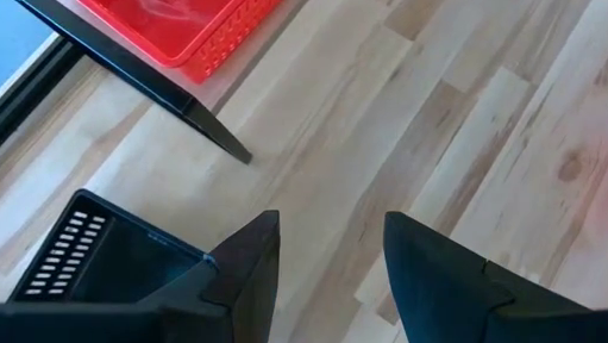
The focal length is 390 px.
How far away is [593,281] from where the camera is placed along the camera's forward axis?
356 millimetres

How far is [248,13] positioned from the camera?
21.1cm

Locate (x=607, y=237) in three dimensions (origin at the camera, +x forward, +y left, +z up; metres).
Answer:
(0.364, -0.289, -0.063)

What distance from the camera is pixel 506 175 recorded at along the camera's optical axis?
37.6 centimetres

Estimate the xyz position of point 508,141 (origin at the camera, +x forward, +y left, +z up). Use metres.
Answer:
(0.384, -0.205, 0.031)

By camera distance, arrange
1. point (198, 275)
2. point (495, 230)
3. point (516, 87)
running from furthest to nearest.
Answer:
point (516, 87) → point (495, 230) → point (198, 275)

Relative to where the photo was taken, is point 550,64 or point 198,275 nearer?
point 198,275

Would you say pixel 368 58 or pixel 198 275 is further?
pixel 368 58

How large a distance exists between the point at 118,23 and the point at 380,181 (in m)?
0.265

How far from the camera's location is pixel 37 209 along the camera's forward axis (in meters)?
0.366

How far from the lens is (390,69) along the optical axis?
399 mm

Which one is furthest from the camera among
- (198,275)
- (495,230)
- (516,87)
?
(516,87)

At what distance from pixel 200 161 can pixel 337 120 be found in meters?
0.141

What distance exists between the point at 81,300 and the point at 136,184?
114 mm

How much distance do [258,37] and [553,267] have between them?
0.335 m

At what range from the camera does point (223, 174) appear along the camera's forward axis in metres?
0.374

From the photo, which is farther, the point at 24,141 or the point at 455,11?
the point at 455,11

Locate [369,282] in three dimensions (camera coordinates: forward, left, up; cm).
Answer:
(35.4, -6.0, -10.1)

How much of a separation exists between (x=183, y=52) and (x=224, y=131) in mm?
95

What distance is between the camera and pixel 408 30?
1.342ft

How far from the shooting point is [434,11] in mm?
415

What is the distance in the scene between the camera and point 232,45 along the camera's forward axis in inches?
9.05

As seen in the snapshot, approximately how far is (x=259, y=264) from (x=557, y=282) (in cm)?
38.1
